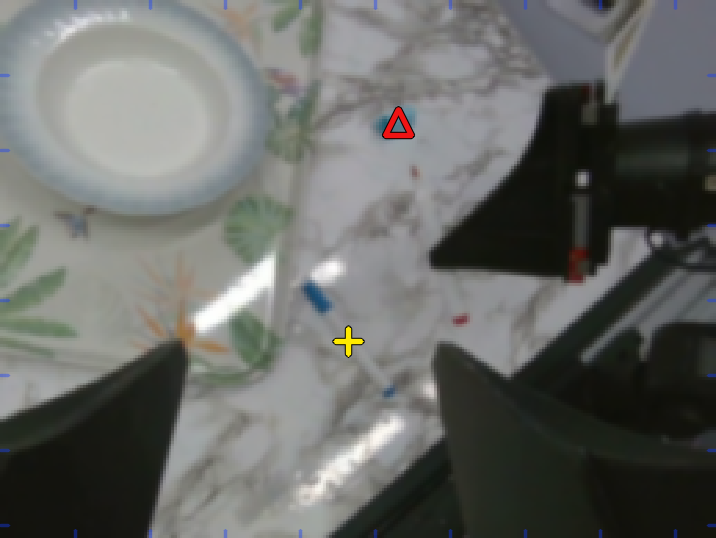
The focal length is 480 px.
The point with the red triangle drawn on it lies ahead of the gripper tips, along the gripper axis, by 14.7 in.
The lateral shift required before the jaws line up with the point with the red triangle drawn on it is 3.0 in right.
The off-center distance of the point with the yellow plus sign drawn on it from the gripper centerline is 0.9 in right.
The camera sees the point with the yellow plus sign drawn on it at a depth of 16.4 in.
